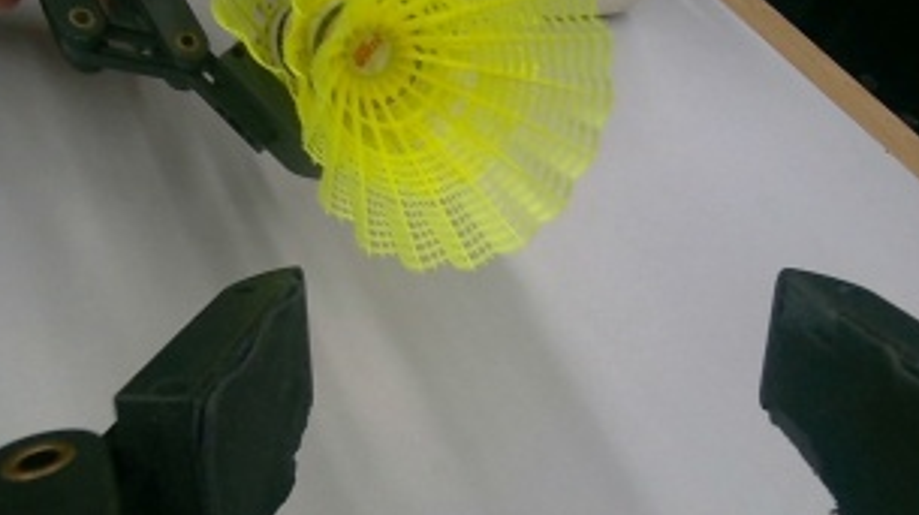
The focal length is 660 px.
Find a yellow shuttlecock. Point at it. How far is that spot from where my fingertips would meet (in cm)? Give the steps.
Where the fingertips would meet: at (532, 303), depth ~ 11.2 cm
Yellow shuttlecock: at (444, 49), depth ~ 16.3 cm
Ahead = object depth - fingertip depth = 16.3 - 11.2 = 5.1 cm
Right of the fingertips ~ -1.8 cm
Down from the fingertips ~ -6.0 cm
Distance = sqrt(ahead**2 + right**2 + down**2) = sqrt(5.1**2 + (-1.8)**2 + (-6.0)**2) = 8.1 cm
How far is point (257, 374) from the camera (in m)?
0.074
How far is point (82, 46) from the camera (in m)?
0.151
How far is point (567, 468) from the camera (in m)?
0.214
